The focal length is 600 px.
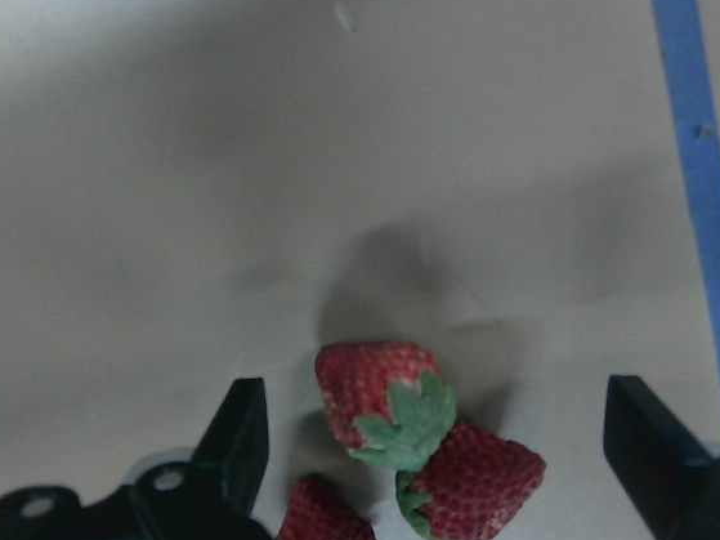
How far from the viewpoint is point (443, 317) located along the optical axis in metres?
0.16

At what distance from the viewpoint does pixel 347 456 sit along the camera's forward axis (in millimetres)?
180

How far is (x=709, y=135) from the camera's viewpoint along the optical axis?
14.2cm

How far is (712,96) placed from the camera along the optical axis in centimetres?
14.0

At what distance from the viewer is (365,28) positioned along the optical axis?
0.465ft

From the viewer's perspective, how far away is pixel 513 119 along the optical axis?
145mm

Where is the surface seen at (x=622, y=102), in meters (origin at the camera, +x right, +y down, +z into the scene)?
(0.064, -0.041, 0.142)

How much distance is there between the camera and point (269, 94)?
148mm

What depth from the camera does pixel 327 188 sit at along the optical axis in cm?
15.4

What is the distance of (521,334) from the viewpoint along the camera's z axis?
16.3 cm

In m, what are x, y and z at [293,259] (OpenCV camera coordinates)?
(-0.018, -0.003, 0.161)

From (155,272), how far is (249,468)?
62 millimetres

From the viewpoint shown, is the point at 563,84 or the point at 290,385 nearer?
the point at 563,84

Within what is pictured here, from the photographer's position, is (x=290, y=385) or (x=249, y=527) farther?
(x=290, y=385)

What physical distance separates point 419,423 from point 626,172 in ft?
0.26

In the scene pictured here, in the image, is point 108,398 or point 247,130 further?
point 108,398

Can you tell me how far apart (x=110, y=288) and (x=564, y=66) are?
0.431 ft

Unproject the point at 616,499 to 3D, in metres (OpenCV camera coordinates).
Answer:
(0.077, 0.069, 0.177)

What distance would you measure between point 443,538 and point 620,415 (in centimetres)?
5.4

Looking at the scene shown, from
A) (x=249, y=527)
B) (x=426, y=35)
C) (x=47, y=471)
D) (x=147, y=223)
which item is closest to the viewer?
(x=249, y=527)

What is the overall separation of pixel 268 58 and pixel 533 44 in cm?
6.4

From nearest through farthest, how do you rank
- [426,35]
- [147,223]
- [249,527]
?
[249,527] → [426,35] → [147,223]

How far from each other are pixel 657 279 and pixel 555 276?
27 millimetres
